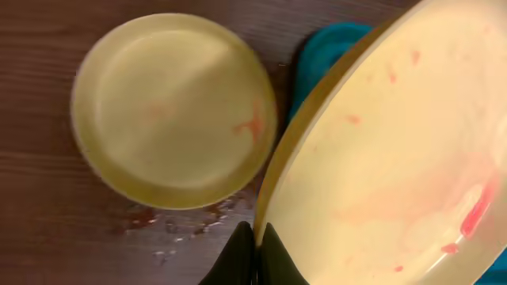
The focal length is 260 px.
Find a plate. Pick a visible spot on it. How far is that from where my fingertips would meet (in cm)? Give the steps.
Where the fingertips would meet: at (252, 234), depth ≈ 9.5 cm
Plate: at (173, 107), depth ≈ 25.6 cm
Forward = object depth − fingertip depth = 25.6 − 9.5 = 16.1 cm
Right of the fingertips ≈ -8.0 cm
Down from the fingertips ≈ -6.9 cm
Distance = √(forward² + right² + down²) = √(16.1² + (-8.0)² + (-6.9)²) = 19.3 cm
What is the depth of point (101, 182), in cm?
27.0
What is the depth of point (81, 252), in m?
0.283
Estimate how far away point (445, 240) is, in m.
0.152
